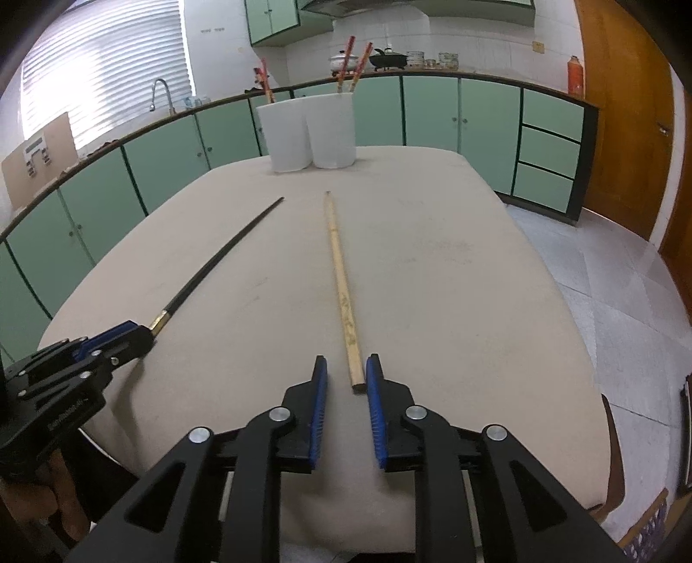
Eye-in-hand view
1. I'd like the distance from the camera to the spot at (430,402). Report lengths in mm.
Somewhere near 111 millimetres.
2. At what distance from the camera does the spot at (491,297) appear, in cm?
Depth: 15.4 centimetres.
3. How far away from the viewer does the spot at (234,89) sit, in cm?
It's about 167.6 centimetres away.
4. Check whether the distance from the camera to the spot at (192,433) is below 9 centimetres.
Yes
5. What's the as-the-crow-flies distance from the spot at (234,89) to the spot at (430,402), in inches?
About 104.3 inches.
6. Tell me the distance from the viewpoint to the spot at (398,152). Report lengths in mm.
It's about 437 millimetres away.
